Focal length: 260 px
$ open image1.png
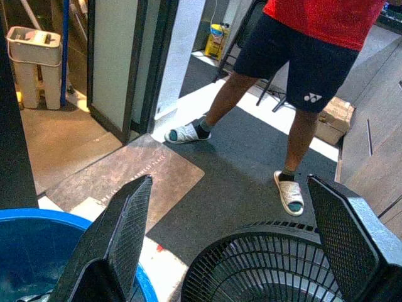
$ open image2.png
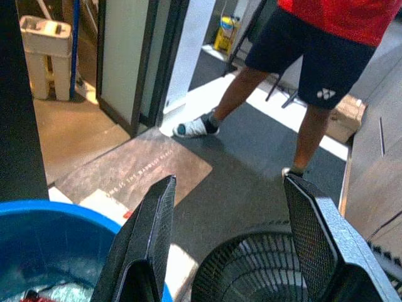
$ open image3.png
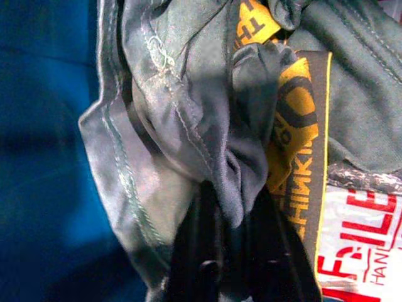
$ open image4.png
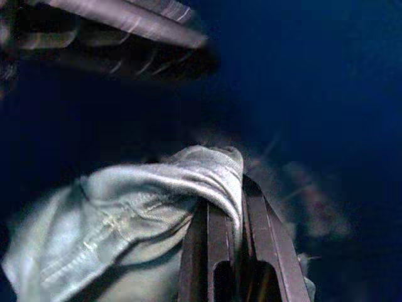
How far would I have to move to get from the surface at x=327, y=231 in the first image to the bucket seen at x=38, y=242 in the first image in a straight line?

14.1 inches.

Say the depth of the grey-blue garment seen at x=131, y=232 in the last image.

4.1 inches.

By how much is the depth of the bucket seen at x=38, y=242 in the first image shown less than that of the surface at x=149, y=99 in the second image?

33.0 inches.

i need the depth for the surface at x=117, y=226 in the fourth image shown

4.2 inches.

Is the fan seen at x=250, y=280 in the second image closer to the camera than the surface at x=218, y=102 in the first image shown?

Yes.

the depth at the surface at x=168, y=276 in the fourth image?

4.2 inches.

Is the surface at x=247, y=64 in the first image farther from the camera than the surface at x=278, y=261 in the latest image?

Yes.

